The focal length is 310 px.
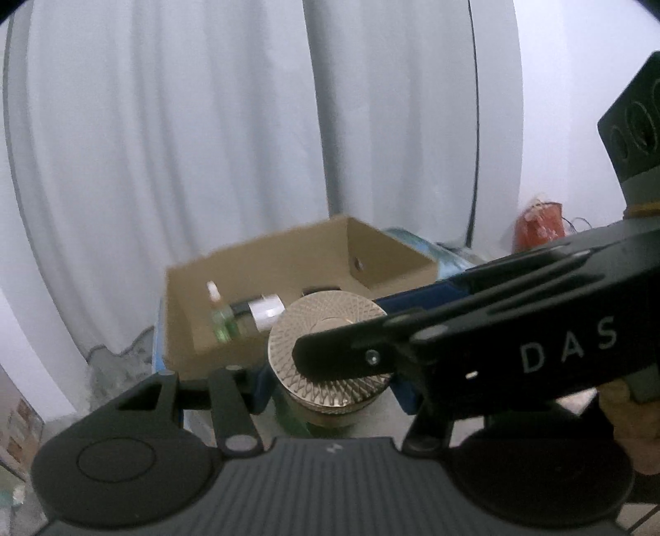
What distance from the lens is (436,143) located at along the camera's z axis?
125.6 cm

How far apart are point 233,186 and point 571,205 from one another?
67.70 inches

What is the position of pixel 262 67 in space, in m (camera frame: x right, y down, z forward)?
(-0.258, -0.759, 0.895)

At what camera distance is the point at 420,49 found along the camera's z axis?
1027mm

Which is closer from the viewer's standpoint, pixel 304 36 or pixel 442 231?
pixel 304 36

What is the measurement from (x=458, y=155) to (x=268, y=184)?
898 mm

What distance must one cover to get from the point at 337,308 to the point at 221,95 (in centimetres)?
110.4

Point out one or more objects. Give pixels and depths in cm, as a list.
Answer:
- open brown cardboard box [387, 256]: 45.8 cm
- gold patterned round lid [323, 307]: 14.6 cm

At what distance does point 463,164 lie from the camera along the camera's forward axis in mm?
1338

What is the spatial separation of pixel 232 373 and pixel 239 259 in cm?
39.9

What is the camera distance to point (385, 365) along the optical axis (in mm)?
95

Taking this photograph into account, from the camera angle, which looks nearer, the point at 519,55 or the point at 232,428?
the point at 232,428

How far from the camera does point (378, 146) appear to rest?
1.187m

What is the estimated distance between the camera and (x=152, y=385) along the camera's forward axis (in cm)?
8.2

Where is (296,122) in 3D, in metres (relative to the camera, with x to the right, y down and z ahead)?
(-0.137, -0.571, 1.022)

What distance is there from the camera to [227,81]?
0.898 meters

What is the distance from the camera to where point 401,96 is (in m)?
1.112

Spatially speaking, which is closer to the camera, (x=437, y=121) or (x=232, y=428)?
(x=232, y=428)
